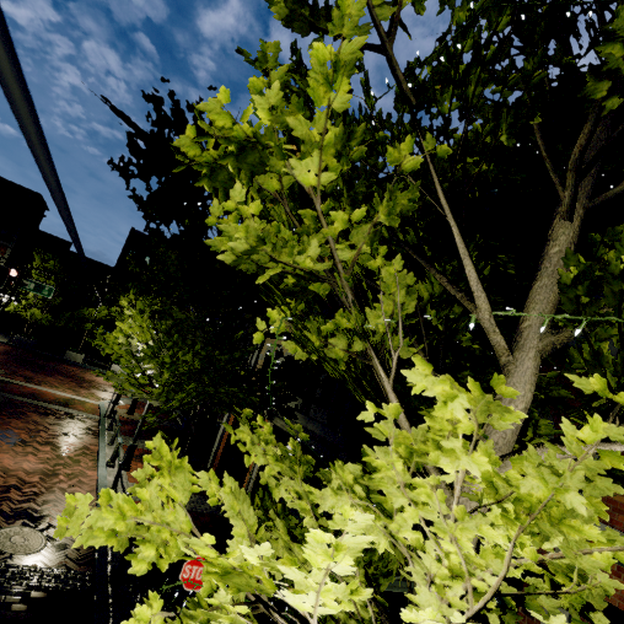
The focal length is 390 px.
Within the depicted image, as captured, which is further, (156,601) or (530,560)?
(156,601)

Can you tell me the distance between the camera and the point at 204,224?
10.1 metres

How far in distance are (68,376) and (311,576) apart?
28467 mm

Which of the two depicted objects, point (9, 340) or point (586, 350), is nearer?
point (586, 350)

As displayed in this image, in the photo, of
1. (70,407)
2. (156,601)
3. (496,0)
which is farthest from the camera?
(70,407)

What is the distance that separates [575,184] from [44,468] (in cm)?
1376

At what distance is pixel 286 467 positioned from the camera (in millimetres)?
2643

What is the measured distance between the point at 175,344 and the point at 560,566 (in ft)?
23.3

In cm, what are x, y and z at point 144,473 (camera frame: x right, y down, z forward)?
(-104, 99, 239)

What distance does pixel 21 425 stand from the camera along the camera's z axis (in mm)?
13589

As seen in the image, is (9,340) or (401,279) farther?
(9,340)

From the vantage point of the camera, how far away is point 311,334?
2.74 m

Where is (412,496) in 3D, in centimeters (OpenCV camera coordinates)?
(51, 96, 213)

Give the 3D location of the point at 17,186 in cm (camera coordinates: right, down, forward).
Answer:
(-2609, -1120, 3255)

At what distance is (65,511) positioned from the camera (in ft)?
6.35

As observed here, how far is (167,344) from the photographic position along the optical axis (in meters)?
7.54

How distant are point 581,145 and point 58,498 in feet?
40.6

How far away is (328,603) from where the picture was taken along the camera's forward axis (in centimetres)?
167

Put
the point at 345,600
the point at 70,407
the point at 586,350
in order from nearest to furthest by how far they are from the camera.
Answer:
the point at 345,600 < the point at 586,350 < the point at 70,407

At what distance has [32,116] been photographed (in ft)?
1.71

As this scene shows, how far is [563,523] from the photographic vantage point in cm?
173

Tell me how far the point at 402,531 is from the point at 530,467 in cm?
84

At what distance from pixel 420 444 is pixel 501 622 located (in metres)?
6.24
